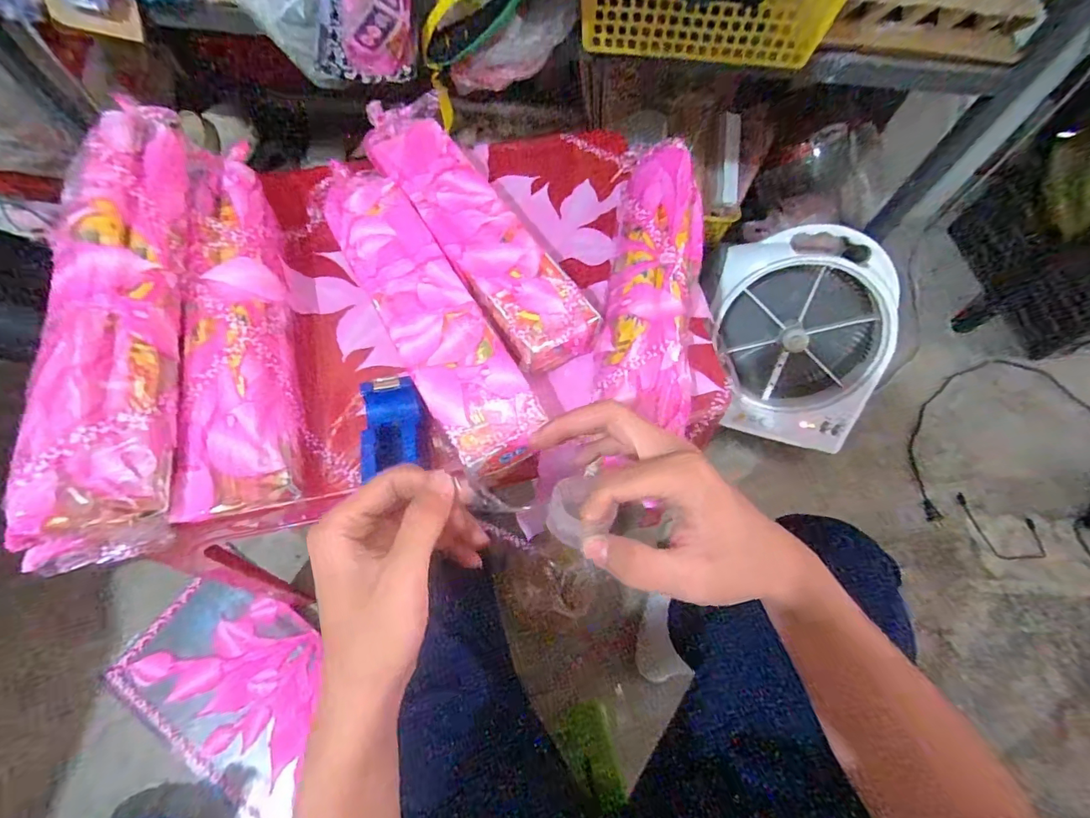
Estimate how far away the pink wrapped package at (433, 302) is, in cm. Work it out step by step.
Opposite edges: (337, 166), (517, 462)
Physical size: about 33.9 cm
Size in the image = sqrt((517 - 337)^2 + (462 - 166)^2) = 346 px
Focal length: about 470 px
Distance = focal length * physical size / size in the image = 470 * 33.9 / 346 = 46.0 cm
